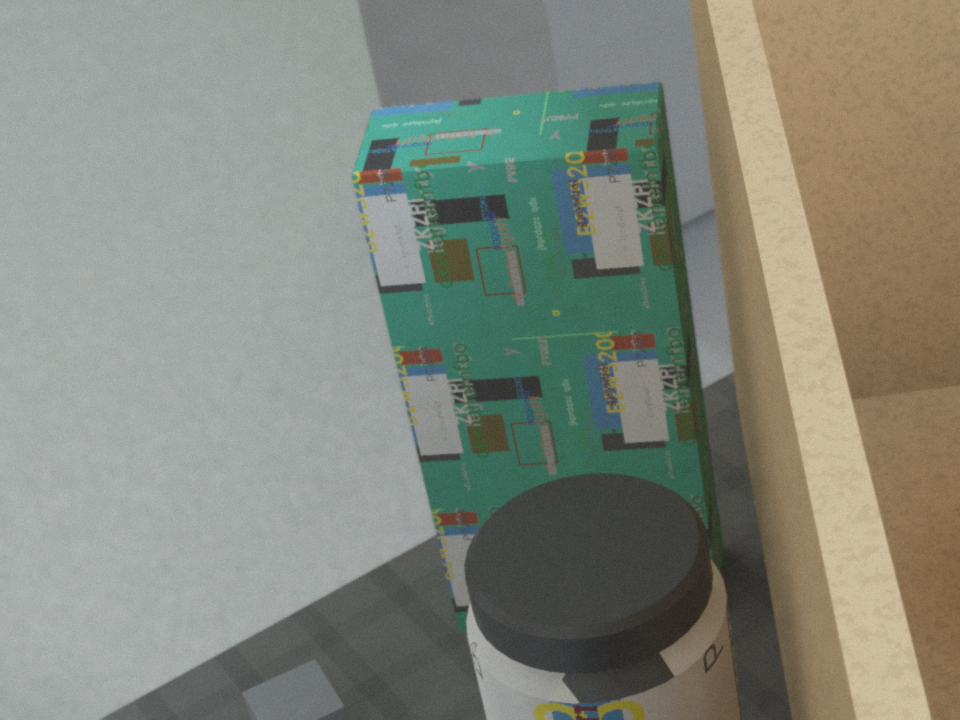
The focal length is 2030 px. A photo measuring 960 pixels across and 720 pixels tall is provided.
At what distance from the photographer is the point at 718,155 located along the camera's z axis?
561mm

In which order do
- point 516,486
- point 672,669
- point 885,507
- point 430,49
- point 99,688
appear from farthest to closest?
1. point 430,49
2. point 99,688
3. point 885,507
4. point 516,486
5. point 672,669

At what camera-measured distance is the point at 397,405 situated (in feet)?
7.132

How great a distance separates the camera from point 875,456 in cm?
68.0

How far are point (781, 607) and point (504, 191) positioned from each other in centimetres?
13.6

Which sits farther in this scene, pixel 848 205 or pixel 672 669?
pixel 848 205

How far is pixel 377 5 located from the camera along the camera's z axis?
2496 mm

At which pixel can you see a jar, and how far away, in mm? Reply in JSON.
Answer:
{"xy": [599, 606], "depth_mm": 464}

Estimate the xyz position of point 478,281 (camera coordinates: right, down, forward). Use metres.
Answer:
(0.000, -0.022, 0.566)

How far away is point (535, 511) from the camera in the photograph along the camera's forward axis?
1.624 feet

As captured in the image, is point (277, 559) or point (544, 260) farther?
point (277, 559)

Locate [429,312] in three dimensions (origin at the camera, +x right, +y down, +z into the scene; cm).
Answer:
(-1.4, -1.3, 57.4)

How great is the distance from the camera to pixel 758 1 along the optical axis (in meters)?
0.619

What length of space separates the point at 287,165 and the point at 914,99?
6.736 ft

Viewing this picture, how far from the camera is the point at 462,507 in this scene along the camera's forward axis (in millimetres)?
616

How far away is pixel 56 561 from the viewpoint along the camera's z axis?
2055mm

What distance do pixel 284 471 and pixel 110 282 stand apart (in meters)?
0.493

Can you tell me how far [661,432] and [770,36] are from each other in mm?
131
